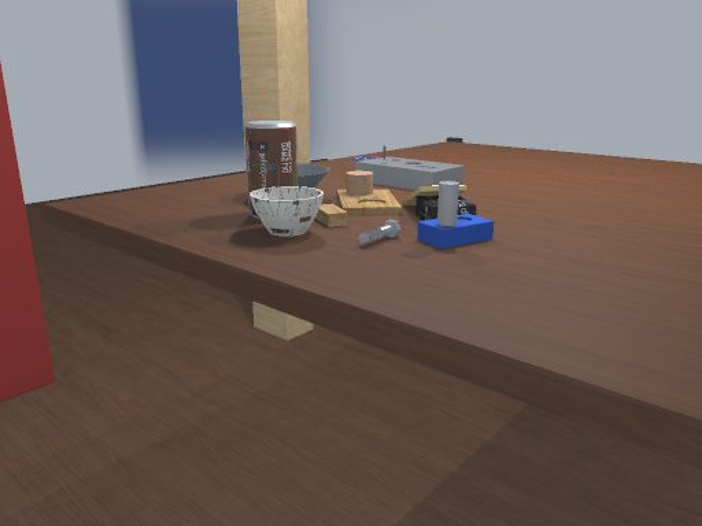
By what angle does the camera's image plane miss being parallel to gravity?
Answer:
18°
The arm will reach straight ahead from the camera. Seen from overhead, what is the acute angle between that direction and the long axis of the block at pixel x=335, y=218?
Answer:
23°
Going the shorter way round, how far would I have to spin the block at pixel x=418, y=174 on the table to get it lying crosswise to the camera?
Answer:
42°
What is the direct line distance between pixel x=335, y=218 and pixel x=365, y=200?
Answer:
12 cm
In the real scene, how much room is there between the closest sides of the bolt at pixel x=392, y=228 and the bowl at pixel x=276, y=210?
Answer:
7 cm
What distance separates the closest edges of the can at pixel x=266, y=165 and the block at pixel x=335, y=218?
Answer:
2 cm
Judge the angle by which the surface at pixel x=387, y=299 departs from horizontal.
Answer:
0°
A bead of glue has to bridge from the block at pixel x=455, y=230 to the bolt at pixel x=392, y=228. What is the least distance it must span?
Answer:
2 cm
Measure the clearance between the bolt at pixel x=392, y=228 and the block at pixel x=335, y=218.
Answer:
6 cm
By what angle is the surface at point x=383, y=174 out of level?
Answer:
90°
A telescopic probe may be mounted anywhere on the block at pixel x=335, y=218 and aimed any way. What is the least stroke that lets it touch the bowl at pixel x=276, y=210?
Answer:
2 cm
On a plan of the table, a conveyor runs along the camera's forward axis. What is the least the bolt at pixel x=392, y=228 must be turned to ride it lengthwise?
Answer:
39°
